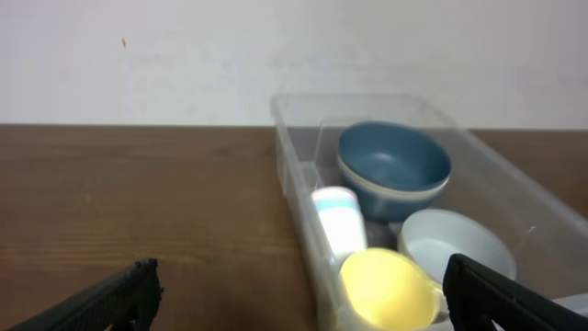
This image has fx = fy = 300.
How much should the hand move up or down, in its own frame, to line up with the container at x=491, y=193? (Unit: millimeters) 132 millimeters down
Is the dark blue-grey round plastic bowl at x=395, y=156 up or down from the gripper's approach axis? Down
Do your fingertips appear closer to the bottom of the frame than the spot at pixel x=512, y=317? No
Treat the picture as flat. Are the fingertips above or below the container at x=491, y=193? Below
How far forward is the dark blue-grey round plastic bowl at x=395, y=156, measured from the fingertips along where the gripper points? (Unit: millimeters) 383 millimeters
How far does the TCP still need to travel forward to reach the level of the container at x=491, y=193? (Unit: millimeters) 263 millimeters
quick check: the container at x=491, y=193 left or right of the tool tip Right
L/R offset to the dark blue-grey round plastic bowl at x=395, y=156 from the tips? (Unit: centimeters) 16.4 centimeters to the right
